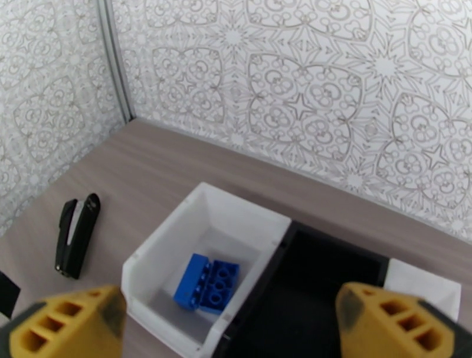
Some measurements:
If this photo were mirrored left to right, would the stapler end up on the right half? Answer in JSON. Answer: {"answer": "yes"}
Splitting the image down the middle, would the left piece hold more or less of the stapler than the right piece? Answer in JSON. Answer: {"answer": "more"}
